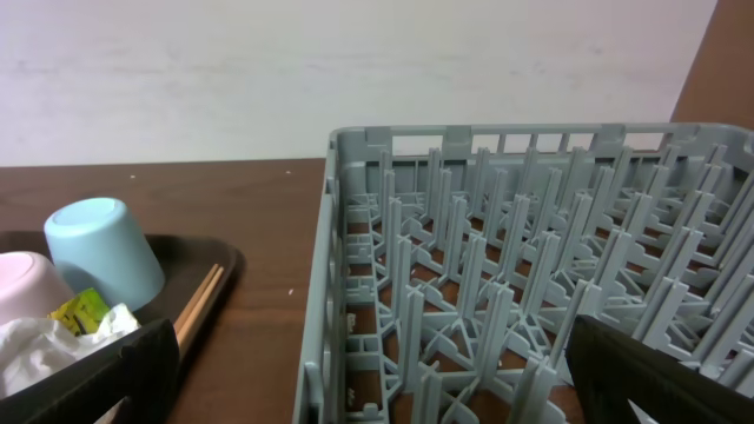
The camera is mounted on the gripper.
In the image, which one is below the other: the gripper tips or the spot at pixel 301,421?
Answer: The spot at pixel 301,421.
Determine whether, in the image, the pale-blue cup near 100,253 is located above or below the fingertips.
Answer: Above.
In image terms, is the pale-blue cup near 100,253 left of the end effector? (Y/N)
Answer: Y.
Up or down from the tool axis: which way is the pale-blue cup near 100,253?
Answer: Down.
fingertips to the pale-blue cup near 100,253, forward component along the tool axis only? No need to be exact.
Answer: About 7 inches.
